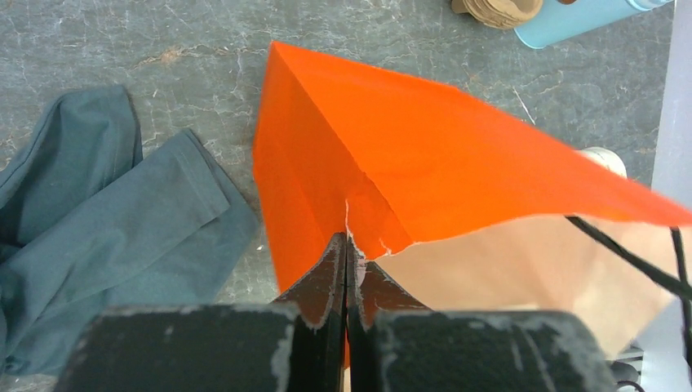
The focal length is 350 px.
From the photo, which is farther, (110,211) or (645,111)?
(645,111)

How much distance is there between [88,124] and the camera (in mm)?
280

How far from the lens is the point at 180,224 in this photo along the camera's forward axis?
313 millimetres

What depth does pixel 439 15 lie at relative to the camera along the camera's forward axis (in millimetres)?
441

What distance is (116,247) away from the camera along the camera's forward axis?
27.6 cm

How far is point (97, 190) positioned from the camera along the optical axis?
284 mm

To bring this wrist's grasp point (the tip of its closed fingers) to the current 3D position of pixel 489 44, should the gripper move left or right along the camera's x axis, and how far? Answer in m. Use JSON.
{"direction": "right", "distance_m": 0.190}

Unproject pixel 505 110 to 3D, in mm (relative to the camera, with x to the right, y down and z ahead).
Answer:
(219, -123, 500)

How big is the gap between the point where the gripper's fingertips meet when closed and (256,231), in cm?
23.2

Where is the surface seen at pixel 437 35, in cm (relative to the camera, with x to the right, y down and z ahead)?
(10.8, -20.4, 44.2)

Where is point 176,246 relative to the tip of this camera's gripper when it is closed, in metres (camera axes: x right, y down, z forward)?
(-0.153, 0.025, 0.161)

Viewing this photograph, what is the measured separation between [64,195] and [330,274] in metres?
0.30

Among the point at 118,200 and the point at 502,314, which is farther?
the point at 118,200

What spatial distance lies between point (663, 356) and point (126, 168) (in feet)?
3.05

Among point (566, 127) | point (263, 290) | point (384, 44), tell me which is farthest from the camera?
point (566, 127)

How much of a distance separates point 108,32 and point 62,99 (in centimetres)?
7.3

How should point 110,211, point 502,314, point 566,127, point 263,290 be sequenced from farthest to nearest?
point 566,127 → point 263,290 → point 110,211 → point 502,314

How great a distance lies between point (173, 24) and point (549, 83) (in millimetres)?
512

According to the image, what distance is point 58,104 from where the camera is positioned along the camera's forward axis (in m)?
0.27

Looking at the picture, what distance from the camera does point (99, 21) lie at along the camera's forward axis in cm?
29.6

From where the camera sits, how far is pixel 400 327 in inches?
1.28

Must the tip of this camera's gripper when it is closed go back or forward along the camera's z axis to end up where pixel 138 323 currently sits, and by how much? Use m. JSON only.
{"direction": "back", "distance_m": 0.116}

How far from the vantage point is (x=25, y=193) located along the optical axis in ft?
0.90

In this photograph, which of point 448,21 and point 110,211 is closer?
point 110,211

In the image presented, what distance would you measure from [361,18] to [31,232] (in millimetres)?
372

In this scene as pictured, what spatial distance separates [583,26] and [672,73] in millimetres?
423

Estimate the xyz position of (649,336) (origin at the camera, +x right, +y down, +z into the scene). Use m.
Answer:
(0.586, 0.273, 0.688)
